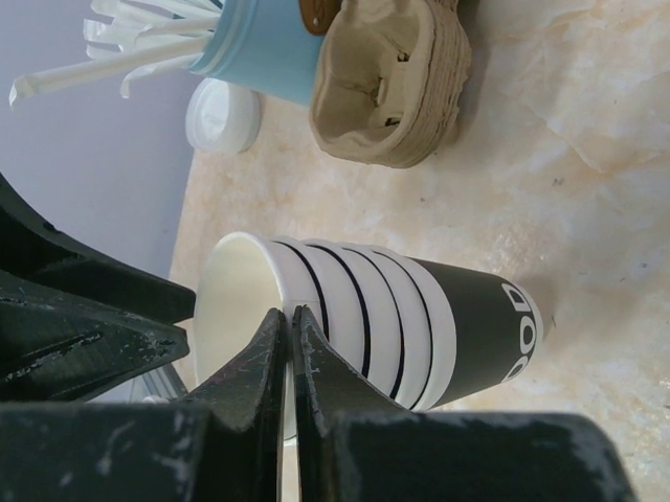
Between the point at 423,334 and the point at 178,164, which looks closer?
the point at 423,334

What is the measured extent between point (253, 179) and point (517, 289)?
0.37 meters

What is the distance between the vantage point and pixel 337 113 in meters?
0.34

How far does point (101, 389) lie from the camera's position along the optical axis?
0.601 ft

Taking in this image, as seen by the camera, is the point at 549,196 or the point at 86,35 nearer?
the point at 549,196

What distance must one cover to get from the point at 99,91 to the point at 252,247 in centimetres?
60.6

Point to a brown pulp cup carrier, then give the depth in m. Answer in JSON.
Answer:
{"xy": [387, 84], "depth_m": 0.341}

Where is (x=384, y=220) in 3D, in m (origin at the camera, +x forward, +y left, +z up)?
(0.386, -0.041, 0.026)

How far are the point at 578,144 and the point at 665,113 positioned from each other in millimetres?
42

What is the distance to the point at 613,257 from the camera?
25.7 centimetres

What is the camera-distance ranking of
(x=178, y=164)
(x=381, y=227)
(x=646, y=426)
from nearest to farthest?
(x=646, y=426) < (x=381, y=227) < (x=178, y=164)

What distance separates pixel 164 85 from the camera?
2.255 feet

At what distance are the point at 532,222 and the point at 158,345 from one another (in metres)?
0.23

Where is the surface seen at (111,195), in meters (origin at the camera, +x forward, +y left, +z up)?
(0.700, 0.359, 0.090)

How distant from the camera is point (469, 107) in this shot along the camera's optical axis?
0.33 meters

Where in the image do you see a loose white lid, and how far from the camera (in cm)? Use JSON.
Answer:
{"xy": [221, 115], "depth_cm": 54.3}

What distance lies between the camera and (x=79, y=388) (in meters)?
0.18

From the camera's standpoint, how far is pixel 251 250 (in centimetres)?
17.5

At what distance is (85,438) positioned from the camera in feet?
0.10
